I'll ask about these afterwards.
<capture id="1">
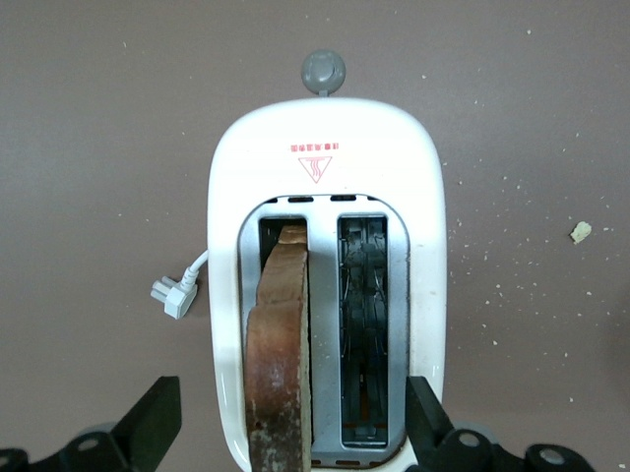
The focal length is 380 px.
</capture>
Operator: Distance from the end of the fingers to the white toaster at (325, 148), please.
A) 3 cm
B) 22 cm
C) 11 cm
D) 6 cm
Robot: C) 11 cm
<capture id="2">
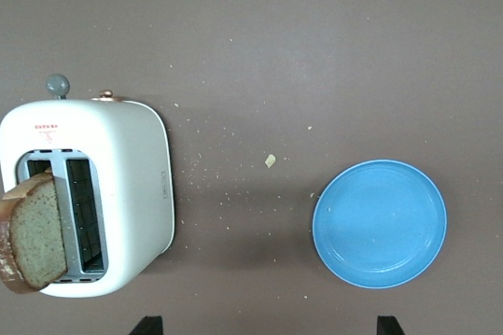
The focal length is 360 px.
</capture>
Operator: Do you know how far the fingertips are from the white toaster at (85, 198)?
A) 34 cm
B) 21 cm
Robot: A) 34 cm
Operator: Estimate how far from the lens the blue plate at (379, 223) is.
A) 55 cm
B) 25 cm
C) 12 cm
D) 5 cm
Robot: A) 55 cm
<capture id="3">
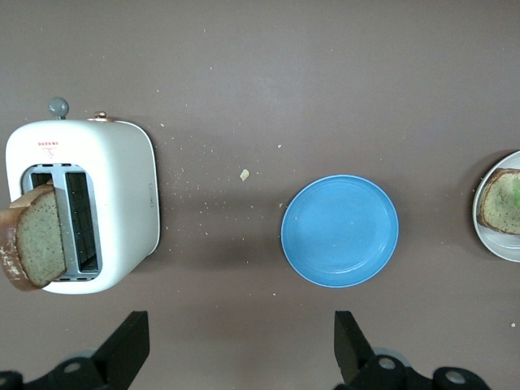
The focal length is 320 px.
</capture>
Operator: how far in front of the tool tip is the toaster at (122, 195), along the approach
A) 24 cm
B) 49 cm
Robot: A) 24 cm
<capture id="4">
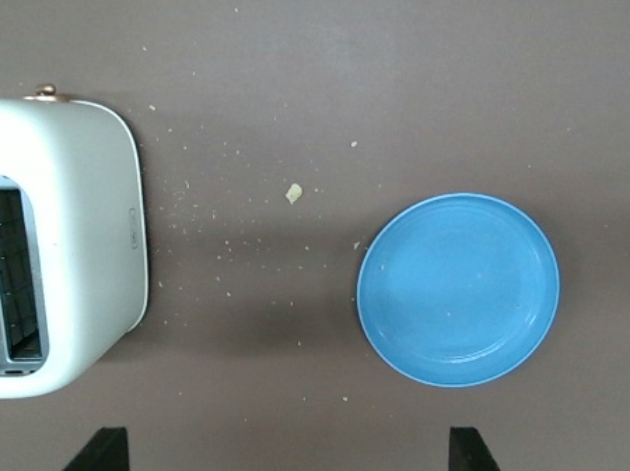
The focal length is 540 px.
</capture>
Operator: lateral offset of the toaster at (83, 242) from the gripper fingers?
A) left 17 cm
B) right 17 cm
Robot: A) left 17 cm
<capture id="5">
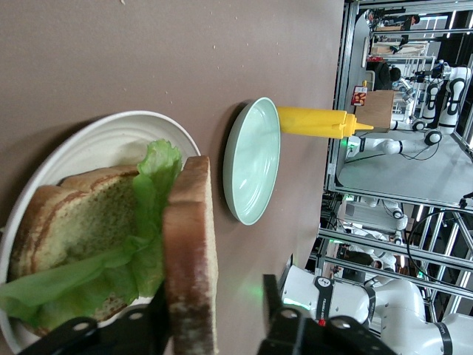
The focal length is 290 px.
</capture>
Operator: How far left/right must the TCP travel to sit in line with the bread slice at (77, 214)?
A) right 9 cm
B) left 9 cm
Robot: B) left 9 cm
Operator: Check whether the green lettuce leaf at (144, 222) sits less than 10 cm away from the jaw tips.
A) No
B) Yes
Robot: B) Yes
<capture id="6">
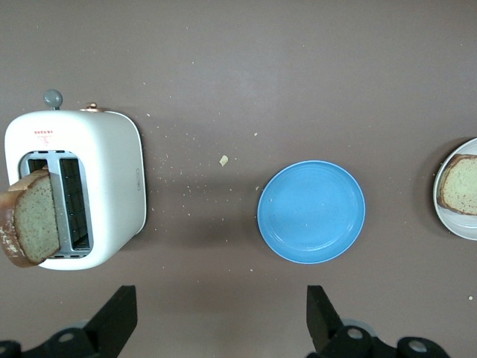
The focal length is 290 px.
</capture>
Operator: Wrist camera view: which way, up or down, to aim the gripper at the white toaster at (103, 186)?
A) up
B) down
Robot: A) up
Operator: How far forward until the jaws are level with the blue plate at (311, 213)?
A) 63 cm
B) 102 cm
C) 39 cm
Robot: C) 39 cm
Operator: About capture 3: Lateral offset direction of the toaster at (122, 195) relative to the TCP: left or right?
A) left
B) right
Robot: A) left
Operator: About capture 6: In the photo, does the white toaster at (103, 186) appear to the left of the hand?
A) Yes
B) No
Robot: A) Yes
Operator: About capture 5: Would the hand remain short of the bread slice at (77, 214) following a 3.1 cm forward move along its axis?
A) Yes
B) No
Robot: B) No
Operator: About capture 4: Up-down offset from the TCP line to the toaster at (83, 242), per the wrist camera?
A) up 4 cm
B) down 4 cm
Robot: A) up 4 cm
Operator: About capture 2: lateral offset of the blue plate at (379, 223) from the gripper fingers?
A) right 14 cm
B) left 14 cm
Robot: A) right 14 cm
